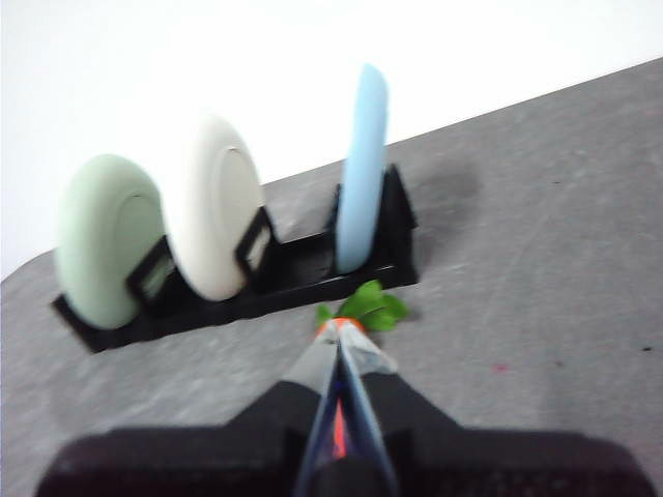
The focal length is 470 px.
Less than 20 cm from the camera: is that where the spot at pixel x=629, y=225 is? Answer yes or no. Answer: No
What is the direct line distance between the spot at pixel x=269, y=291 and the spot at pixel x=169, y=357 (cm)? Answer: They're about 12.5 cm apart.
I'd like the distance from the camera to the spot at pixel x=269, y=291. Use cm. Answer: Depth: 49.2 cm.
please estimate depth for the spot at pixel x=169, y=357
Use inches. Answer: The depth is 19.2 in.
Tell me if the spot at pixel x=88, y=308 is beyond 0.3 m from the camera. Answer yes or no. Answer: Yes
